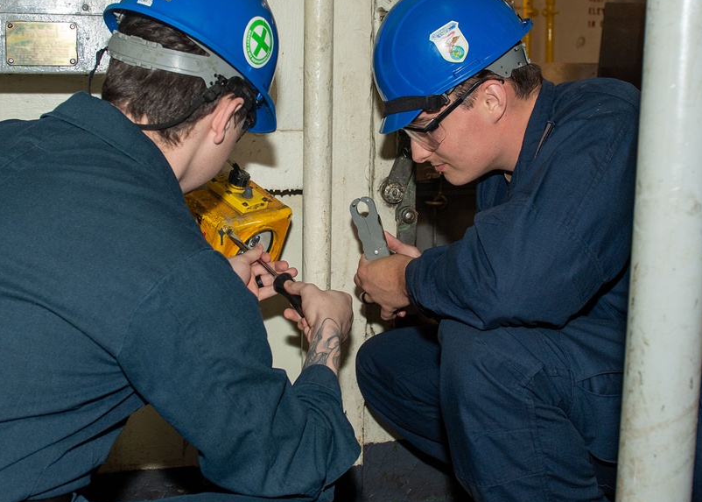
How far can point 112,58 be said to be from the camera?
142cm

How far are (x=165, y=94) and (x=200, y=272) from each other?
393mm

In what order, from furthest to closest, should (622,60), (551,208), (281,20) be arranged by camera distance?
(622,60) > (281,20) > (551,208)

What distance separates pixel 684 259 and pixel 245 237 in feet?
3.97

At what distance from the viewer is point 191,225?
125 cm

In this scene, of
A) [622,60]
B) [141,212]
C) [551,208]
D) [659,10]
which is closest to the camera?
[659,10]

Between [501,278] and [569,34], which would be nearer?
[501,278]

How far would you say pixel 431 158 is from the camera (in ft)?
6.28

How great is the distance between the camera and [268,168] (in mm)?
2166

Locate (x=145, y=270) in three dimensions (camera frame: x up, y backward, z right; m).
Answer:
(-0.03, -1.11, -0.29)

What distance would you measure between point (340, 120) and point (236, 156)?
300 mm

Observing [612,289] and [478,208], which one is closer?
[612,289]

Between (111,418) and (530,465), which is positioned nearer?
(111,418)

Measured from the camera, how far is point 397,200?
2.16 m

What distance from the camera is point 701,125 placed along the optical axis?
788mm

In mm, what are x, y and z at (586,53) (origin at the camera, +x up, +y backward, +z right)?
(1150, -4651, 1377)

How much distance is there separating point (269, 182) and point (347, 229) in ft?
0.82

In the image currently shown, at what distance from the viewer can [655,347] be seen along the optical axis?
828 millimetres

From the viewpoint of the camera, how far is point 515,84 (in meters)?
1.82

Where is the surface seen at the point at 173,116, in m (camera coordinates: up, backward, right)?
(0.24, -1.39, -0.31)

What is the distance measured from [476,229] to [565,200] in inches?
7.8

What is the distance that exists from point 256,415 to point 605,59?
2743 millimetres

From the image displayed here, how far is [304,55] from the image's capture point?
6.65 feet
